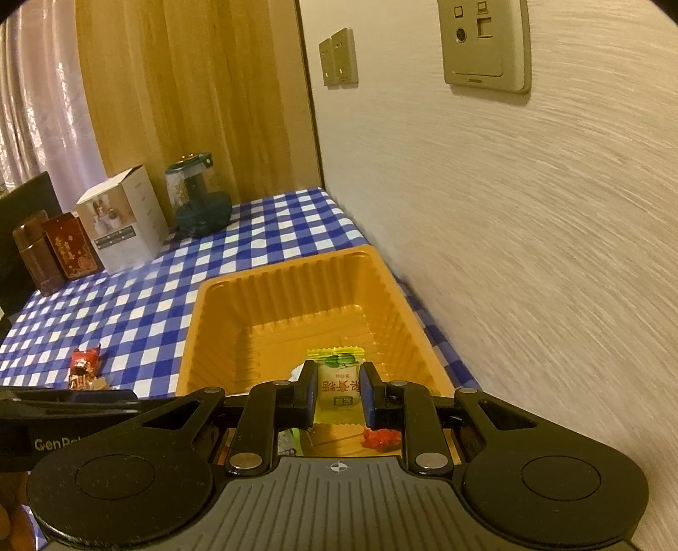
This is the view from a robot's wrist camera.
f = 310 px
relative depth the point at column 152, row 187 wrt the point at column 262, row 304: 23.7 cm
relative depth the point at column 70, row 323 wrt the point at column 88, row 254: -11.1 cm
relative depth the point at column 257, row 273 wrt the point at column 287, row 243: -18.5 cm
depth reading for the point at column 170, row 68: 48.3 cm
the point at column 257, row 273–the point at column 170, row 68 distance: 54.5 cm
